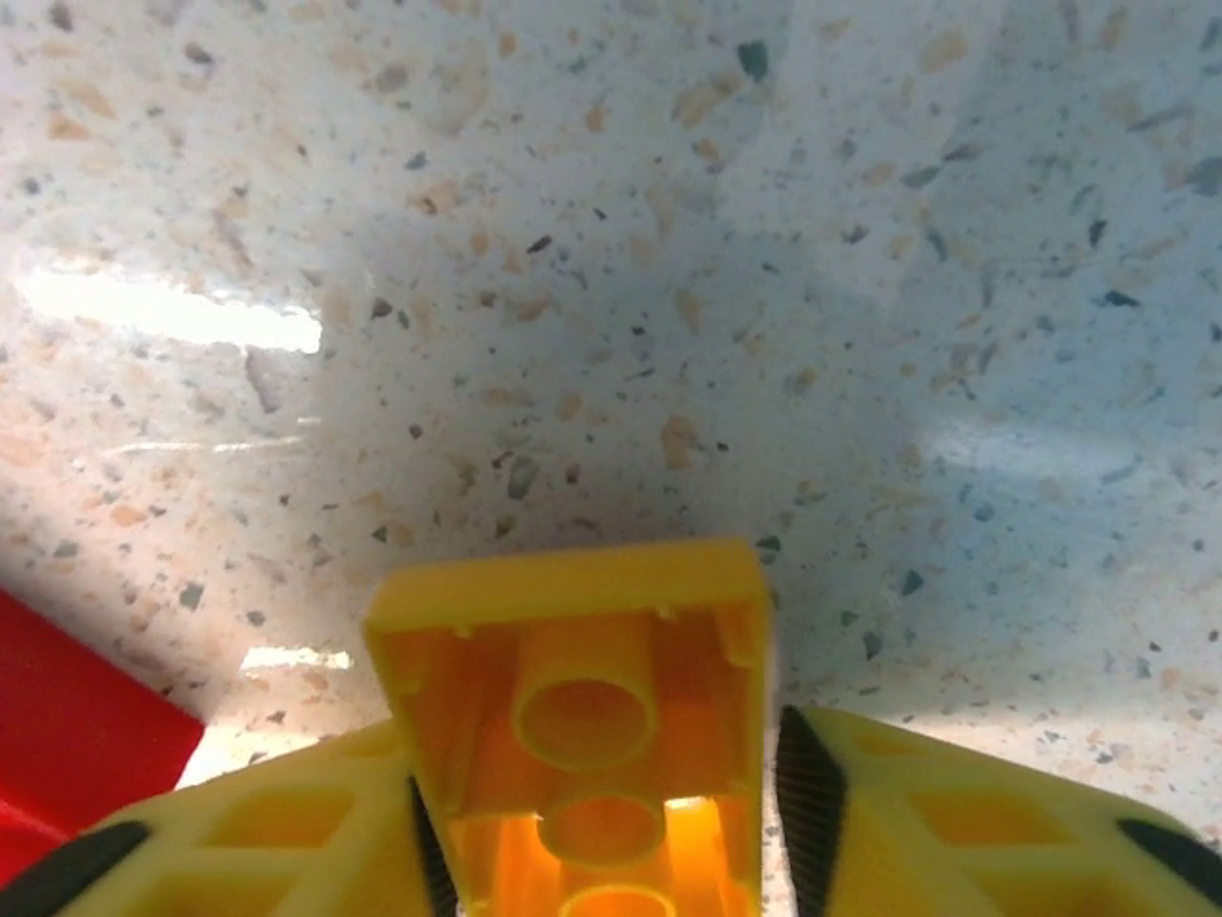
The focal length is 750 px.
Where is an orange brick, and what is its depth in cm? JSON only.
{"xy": [573, 726], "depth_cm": 6.8}
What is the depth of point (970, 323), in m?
0.07
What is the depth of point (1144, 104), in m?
0.06
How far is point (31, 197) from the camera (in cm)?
6.2
